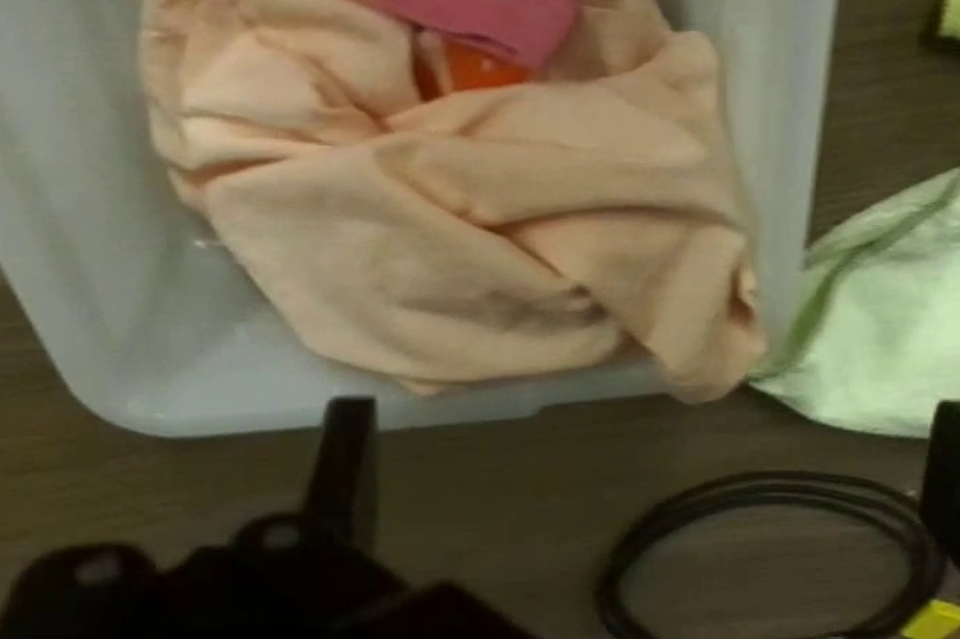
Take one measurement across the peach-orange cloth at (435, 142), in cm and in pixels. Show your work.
Physical span ≈ 23.3 cm
Edges: (144, 11), (753, 285)
Span in the image = sqrt((753 - 144)^2 + (285 - 11)^2) = 668 px
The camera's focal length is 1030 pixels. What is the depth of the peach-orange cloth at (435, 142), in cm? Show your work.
Distance from the camera = focal length * physical span / span in the image = 1030 * 23.3 / 668 = 35.9 cm
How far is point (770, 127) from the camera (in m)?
0.326
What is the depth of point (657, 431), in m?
0.556
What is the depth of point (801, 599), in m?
0.665
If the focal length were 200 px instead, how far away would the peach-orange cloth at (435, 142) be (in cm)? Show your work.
Distance from the camera = focal length * physical span / span in the image = 200 * 23.3 / 668 = 7.0 cm
